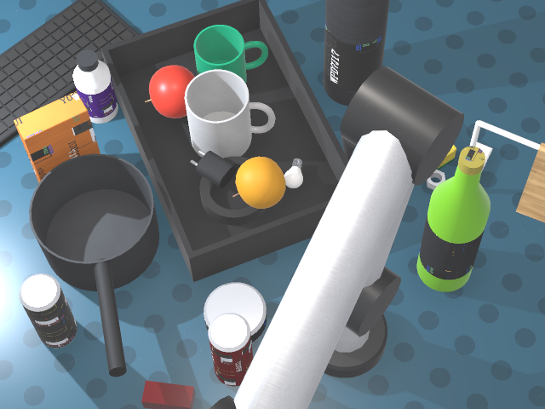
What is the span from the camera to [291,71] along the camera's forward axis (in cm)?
170.3

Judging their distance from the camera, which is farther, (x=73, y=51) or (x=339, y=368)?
(x=73, y=51)

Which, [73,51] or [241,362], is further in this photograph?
[73,51]

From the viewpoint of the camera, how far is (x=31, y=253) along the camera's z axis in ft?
5.340

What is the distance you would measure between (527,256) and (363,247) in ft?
1.850

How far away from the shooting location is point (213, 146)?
5.419 ft

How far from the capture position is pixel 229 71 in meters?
1.682

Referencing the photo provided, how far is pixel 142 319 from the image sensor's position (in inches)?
62.02

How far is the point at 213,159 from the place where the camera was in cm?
163.2

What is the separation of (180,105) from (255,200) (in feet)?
0.668

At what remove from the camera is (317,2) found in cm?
183.2

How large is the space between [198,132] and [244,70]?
0.488ft

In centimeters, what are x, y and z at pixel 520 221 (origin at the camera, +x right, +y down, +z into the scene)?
(35.6, 2.5, 163.6)

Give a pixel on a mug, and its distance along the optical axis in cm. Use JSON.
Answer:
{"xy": [220, 104], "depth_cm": 171.1}

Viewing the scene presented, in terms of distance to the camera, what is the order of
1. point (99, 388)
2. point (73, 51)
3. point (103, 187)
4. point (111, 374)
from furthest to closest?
point (73, 51)
point (103, 187)
point (99, 388)
point (111, 374)

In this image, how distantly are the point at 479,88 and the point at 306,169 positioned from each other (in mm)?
303

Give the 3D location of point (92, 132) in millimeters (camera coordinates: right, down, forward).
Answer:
(-250, -100, 1585)

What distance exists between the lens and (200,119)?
1.597 meters
